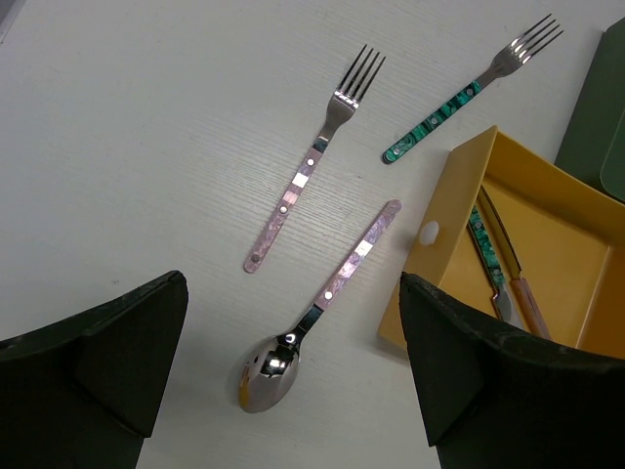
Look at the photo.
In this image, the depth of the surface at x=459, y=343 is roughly 8.9 cm.
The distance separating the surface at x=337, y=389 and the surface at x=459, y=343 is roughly 25.6 cm.
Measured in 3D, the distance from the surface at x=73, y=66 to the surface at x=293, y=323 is 27.4 cm.
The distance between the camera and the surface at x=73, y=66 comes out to 30.5 cm.
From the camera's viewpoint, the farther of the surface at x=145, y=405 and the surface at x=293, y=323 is the surface at x=293, y=323.
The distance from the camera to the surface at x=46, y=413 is 7.1 cm.
